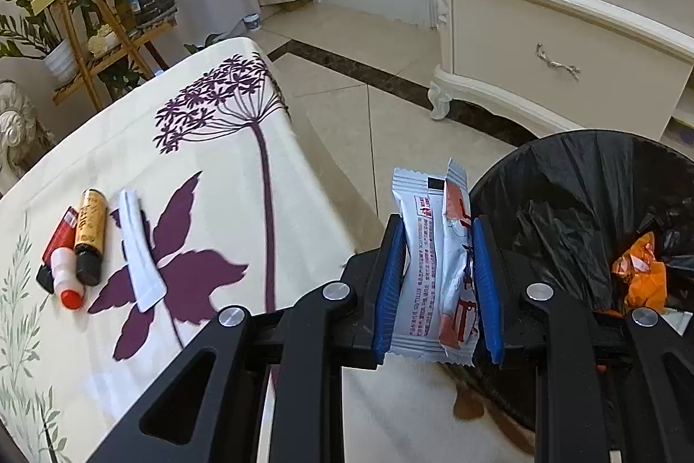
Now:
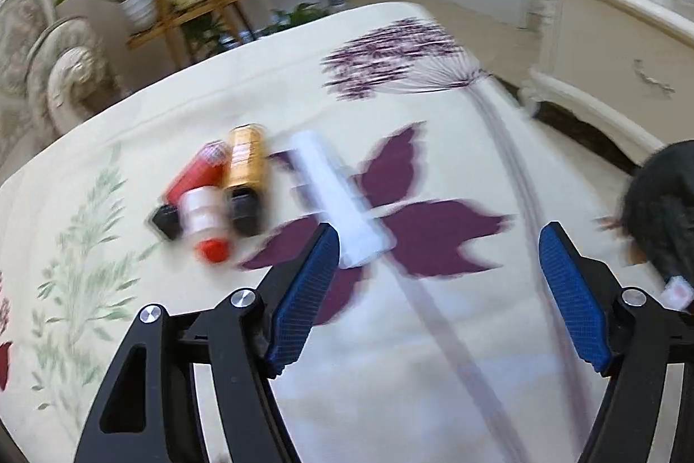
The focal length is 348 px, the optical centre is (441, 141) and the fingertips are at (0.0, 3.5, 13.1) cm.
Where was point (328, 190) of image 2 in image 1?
[130, 246]
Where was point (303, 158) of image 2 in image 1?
[121, 216]
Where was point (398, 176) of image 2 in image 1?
[179, 228]
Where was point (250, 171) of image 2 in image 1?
[83, 232]
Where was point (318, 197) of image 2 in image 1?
[126, 251]
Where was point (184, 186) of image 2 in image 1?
[51, 248]
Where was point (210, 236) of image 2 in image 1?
[64, 288]
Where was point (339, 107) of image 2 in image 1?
[157, 161]
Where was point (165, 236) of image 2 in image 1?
[48, 289]
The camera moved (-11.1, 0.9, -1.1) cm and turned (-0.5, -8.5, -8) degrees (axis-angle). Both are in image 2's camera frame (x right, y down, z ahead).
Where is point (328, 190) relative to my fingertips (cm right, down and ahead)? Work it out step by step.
In image 1: (130, 246)
Lens distortion: too large to triangulate
Depth by eye ≈ 17.6 cm
Right of the camera ≈ -5.9 cm
Down from the camera ≈ 2.6 cm
Offset = (right, down, depth) − fingertips = (-5.9, 2.6, 17.6) − (0.0, 3.5, 13.1) = (-5.9, -0.9, 4.5) cm
Between the fingers? no
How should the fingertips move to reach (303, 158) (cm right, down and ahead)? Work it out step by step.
In image 1: (121, 216)
Lens distortion: too large to triangulate
Depth by eye ≈ 19.4 cm
Right of the camera ≈ -8.1 cm
Down from the camera ≈ 1.0 cm
Offset = (right, down, depth) − fingertips = (-8.1, 1.0, 19.4) − (0.0, 3.5, 13.1) = (-8.1, -2.5, 6.3) cm
Between the fingers? no
